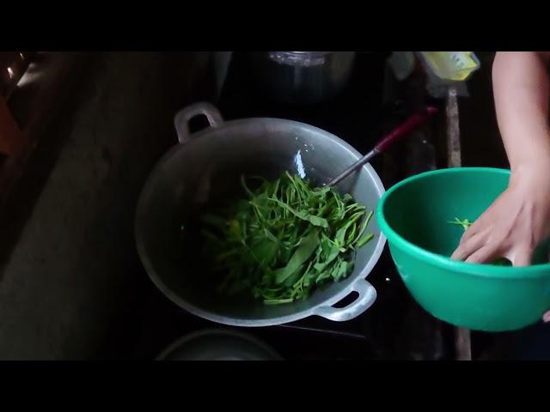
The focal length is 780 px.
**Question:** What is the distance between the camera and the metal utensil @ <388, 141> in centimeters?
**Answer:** 121 centimeters

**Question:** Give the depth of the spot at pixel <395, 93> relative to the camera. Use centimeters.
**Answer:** 145 centimeters

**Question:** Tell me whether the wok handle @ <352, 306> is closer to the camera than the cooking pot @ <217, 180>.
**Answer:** yes

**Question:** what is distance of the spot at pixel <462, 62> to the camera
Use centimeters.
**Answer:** 139 centimeters

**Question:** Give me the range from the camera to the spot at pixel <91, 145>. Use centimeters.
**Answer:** 112 centimeters

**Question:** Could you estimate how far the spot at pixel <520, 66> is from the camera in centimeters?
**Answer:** 99 centimeters

